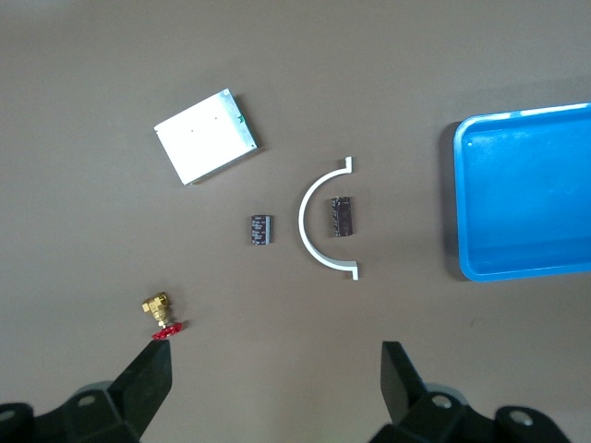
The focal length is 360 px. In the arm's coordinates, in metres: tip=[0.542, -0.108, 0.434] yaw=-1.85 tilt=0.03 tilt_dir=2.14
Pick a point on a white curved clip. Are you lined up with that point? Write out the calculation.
White curved clip: pixel (349, 267)
Spot straight below the gripper: (298, 233)
Error right in the picture ~ 0.083 m
Error up in the picture ~ -0.055 m
Picture right, in the arm's axes = (cos(yaw), sin(yaw)) = (cos(-1.85), sin(-1.85)) = (-0.276, -0.961)
Picture up, in the arm's axes = (-sin(yaw), cos(yaw)) = (0.961, -0.276)
Move = error right * picture right + error up * picture up = 0.083 * (-0.276, -0.961) + (-0.055) * (0.961, -0.276) = (-0.076, -0.065) m
New position = tip + move = (0.542, -0.108) + (-0.076, -0.065) = (0.466, -0.173) m
Length of the move = sqrt((-0.076)**2 + (-0.065)**2) = 0.100 m
Lined up (within 0.02 m)? 0.100 >= 0.02, so no
